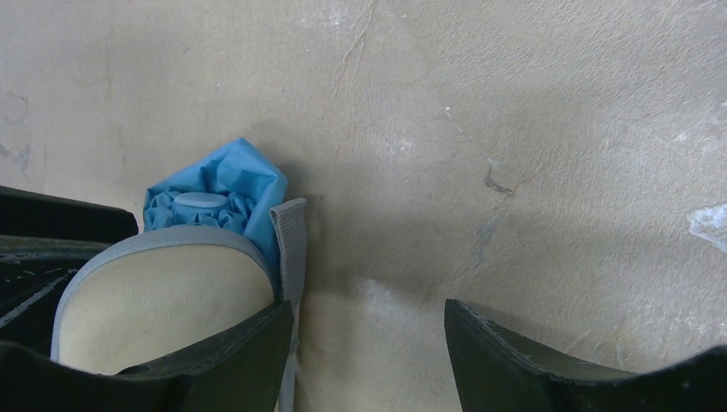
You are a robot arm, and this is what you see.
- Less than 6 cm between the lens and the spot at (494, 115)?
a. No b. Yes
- a. No
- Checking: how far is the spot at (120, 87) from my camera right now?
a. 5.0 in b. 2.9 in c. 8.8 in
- c. 8.8 in
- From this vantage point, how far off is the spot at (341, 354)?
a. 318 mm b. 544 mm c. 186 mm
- c. 186 mm
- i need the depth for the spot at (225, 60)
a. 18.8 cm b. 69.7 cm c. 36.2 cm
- a. 18.8 cm
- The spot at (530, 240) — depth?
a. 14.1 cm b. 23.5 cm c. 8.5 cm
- a. 14.1 cm
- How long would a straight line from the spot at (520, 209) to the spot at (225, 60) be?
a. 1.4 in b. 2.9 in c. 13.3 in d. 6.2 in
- d. 6.2 in
